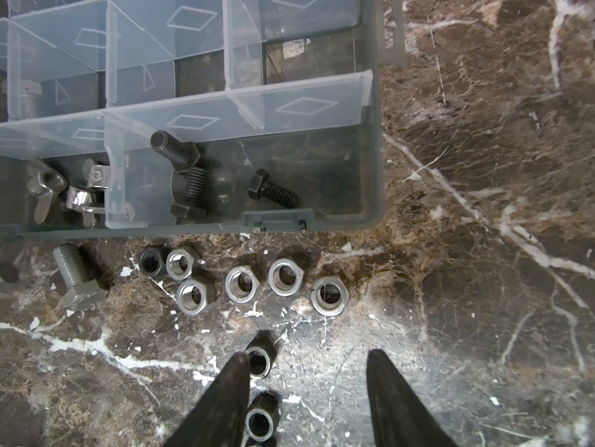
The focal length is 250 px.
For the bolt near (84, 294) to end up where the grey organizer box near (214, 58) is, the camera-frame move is 9.2 cm to the right, 16.8 cm up and 0.9 cm forward.
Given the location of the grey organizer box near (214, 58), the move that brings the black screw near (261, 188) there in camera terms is 4.2 cm to the left, 9.8 cm up and 2.8 cm forward.
